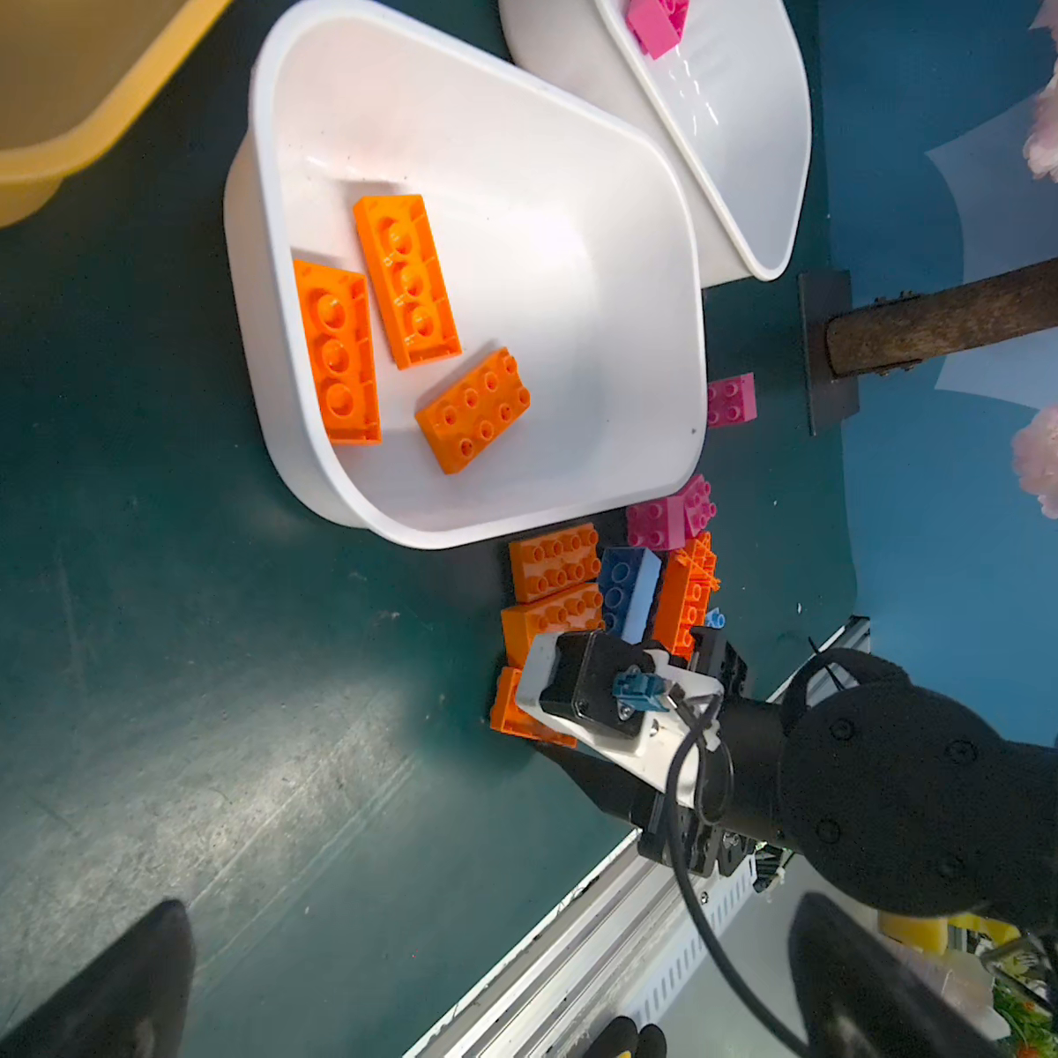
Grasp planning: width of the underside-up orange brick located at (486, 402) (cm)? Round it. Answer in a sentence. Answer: A grasp on the underside-up orange brick located at (486, 402) requires a jaw opening of about 3 centimeters.
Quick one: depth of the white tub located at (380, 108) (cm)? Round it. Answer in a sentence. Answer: In this image, the depth of the white tub located at (380, 108) is roughly 23 centimeters.
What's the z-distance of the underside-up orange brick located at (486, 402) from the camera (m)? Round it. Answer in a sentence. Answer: The distance from the camera to the underside-up orange brick located at (486, 402) is 0.29 meters.
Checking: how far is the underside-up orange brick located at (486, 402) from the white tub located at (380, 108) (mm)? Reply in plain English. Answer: Straight-line distance, the underside-up orange brick located at (486, 402) to the white tub located at (380, 108): 116 millimeters.
